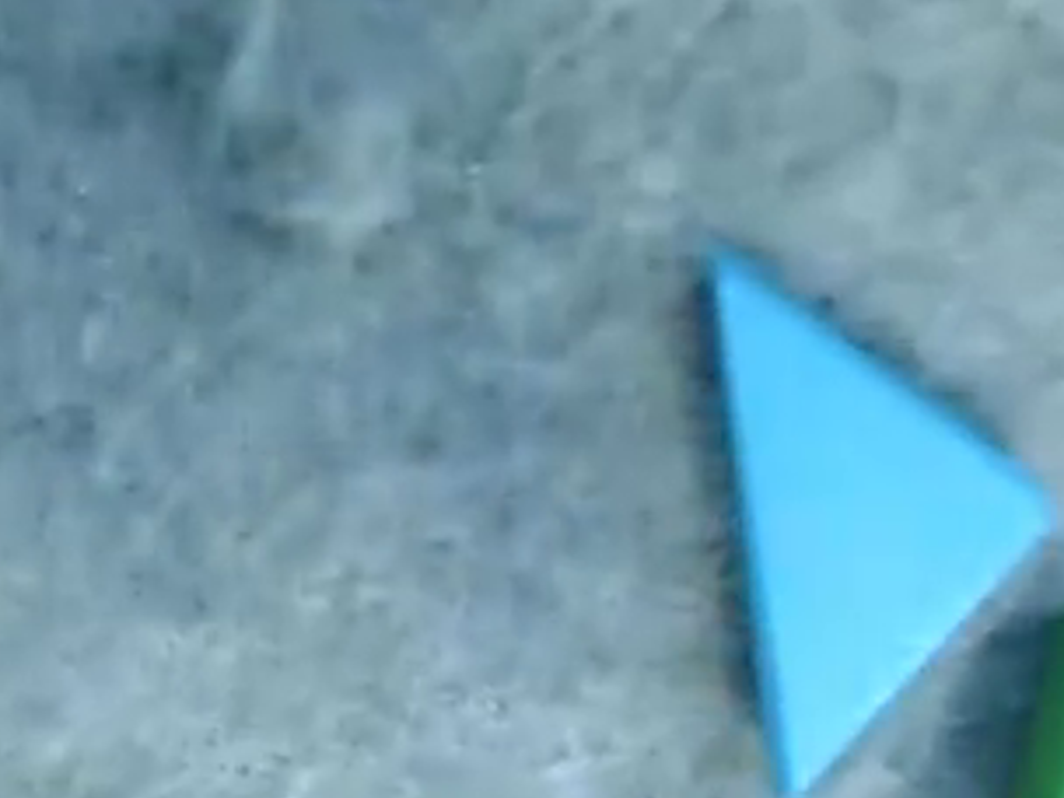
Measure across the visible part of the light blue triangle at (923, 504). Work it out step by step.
Actual size ≈ 2.3 cm
Edge pixels: (742, 525), (1041, 491)
Apparent size = √((1041 - 742)² + (525 - 491)²) = 301 px
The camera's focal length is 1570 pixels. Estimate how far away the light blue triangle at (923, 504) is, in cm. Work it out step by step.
Depth = focal length · actual size / apparent size = 1570 · 2.3 / 301 = 12.0 cm
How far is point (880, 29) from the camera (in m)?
0.119
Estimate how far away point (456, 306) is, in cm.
12.7
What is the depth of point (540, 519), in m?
0.135
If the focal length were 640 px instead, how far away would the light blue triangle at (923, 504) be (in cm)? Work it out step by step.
Depth = focal length · actual size / apparent size = 640 · 2.3 / 301 = 4.9 cm
